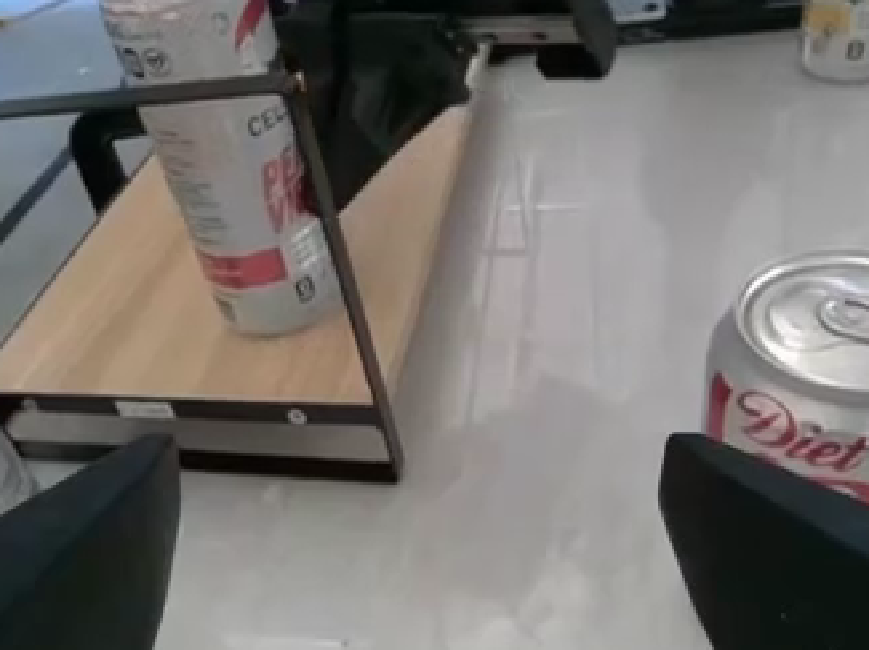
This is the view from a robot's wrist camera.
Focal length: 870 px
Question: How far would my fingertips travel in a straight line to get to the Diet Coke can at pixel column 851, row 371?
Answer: 0.147 meters away.

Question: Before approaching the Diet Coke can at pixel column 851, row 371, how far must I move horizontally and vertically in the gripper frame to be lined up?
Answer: It's 0.111 meters to the right and 0.025 meters down.

